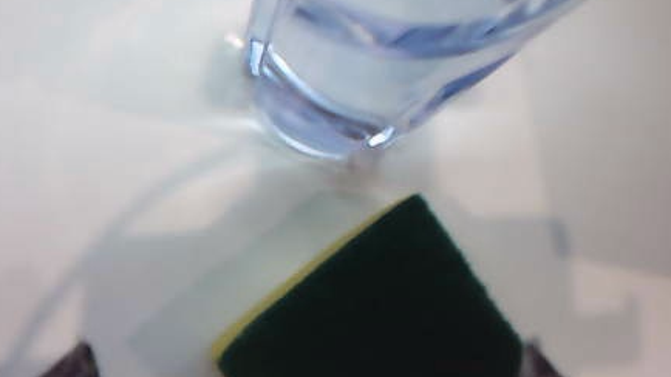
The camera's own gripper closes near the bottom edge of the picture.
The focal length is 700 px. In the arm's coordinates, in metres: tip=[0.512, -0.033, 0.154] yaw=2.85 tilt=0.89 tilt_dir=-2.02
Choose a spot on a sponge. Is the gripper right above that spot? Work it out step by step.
Sponge: at (382, 354)
Going straight down, the gripper lands at: (264, 366)
Error right in the image ≈ 0.029 m
Error up in the image ≈ 0.004 m
Image right, in the arm's axes = (cos(yaw), sin(yaw)) = (cos(2.85), sin(2.85)) = (-0.958, 0.287)
Image up, in the arm's axes = (-sin(yaw), cos(yaw)) = (-0.287, -0.958)
Move = error right × image right + error up × image up = 0.029 × (-0.958, 0.287) + 0.004 × (-0.287, -0.958) = (-0.029, 0.004) m
Goal = tip + move = (0.512, -0.033) + (-0.029, 0.004) = (0.483, -0.029) m
Length of the move = √((-0.029)² + 0.004²) = 0.029 m
Lined up (within 0.02 m)? 0.029 ≥ 0.02, so no
